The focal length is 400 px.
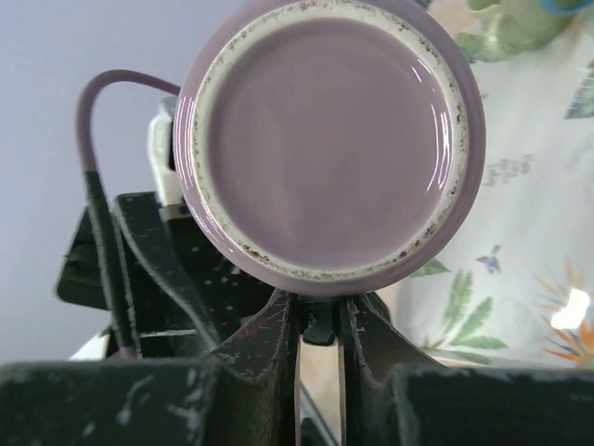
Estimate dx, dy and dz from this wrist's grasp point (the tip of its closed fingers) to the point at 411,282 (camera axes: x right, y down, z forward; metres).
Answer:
(0.140, 0.057, 0.364)

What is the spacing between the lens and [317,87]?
10.0cm

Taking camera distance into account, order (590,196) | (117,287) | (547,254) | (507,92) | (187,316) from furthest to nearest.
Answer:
(507,92) > (547,254) > (590,196) > (117,287) > (187,316)

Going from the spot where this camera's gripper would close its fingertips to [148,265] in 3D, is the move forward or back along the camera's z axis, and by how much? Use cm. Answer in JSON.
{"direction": "forward", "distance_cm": 5.9}

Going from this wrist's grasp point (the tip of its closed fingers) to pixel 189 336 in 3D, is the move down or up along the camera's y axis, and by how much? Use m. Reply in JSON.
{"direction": "down", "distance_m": 0.036}

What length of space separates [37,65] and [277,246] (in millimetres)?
623

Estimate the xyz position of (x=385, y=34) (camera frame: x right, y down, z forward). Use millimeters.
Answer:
(21, -45, 94)

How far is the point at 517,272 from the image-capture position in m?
0.383

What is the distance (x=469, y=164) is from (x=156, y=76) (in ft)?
2.026

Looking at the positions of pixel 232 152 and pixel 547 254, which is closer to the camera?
pixel 232 152

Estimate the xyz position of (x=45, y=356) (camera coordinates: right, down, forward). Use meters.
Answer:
(-0.405, 0.215, 0.682)

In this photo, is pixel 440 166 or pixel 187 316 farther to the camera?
pixel 187 316

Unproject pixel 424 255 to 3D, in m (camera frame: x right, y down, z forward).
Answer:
(0.034, 0.009, 0.104)

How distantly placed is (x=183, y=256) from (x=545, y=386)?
0.767 ft

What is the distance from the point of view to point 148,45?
24.00 inches

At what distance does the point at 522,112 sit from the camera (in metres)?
0.431

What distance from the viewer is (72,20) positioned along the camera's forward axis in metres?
0.573

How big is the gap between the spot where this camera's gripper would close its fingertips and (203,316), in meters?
0.070

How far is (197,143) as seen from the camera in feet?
0.335

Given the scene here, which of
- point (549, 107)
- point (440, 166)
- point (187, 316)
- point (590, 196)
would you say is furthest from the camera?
point (549, 107)

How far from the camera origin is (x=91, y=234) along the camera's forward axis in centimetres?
28.8

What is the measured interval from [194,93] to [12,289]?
686 mm

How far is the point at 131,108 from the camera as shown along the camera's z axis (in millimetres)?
625

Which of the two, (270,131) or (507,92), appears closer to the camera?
(270,131)

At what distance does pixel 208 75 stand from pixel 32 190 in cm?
62.7

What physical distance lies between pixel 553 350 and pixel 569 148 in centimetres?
19.5

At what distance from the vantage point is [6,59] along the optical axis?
1.846 feet
